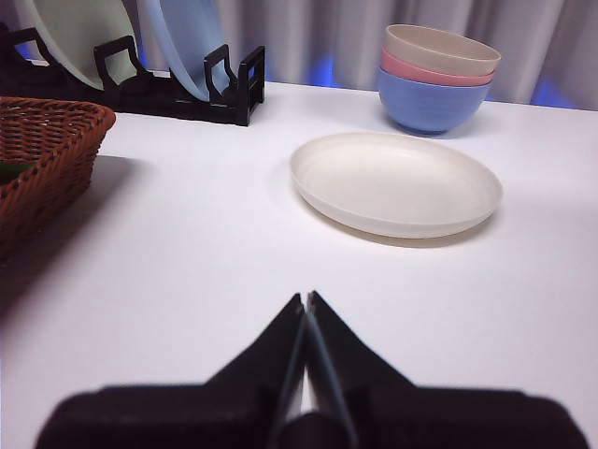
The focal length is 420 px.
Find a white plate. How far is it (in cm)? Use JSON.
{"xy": [385, 184], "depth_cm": 43.0}
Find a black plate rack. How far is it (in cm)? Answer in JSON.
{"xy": [148, 94], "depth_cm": 57.2}
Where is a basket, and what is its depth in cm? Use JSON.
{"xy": [52, 136], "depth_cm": 38.5}
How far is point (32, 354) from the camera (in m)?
0.233
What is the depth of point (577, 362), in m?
0.257
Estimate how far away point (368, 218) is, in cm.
32.9
